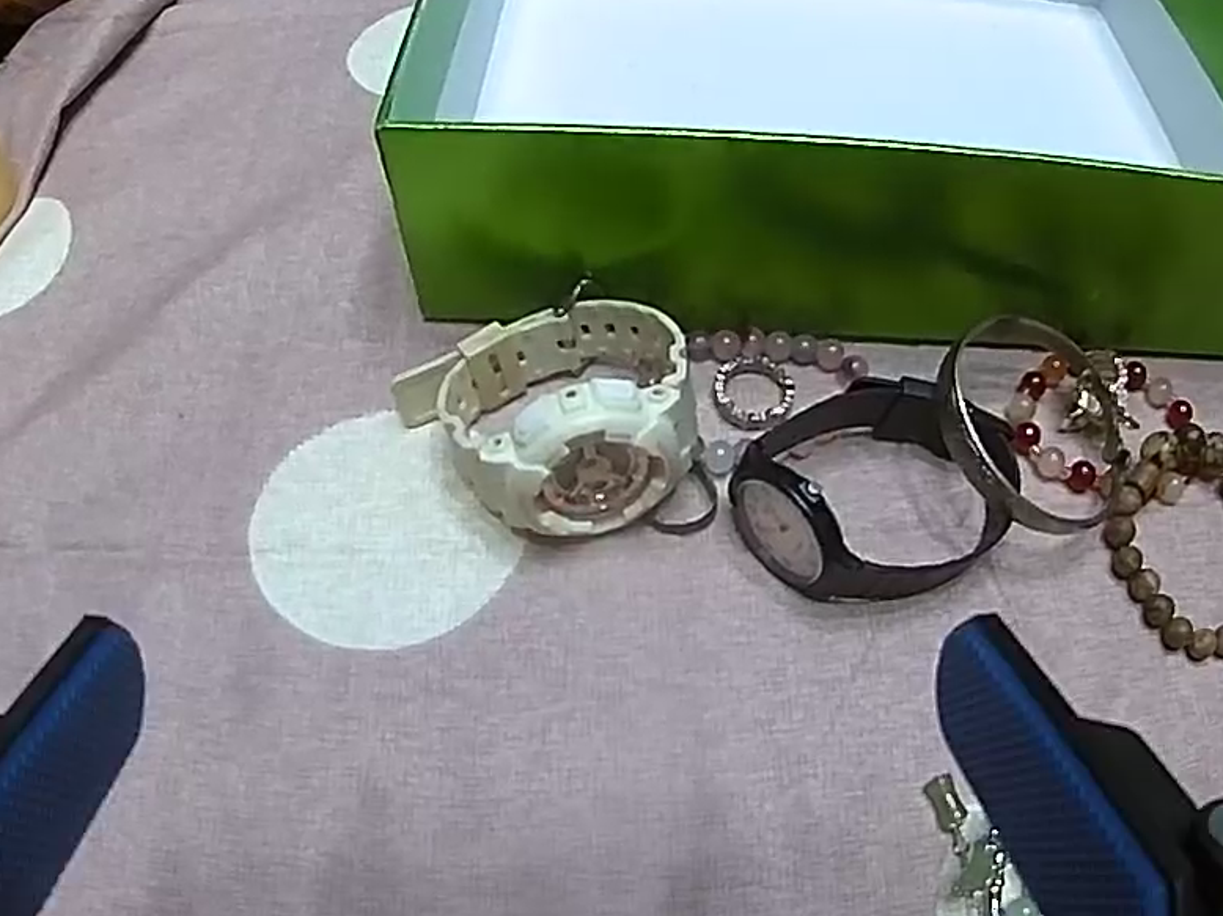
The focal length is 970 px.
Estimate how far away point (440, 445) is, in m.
0.26
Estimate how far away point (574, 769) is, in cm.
20.2
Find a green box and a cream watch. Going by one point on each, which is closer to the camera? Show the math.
Green box: pixel (714, 69), depth ≈ 34.8 cm
Cream watch: pixel (593, 451), depth ≈ 21.6 cm
Comparison: 21.6 < 34.8
Answer: cream watch
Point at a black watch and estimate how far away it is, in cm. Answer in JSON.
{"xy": [775, 509], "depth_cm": 21.6}
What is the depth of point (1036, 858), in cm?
7.7
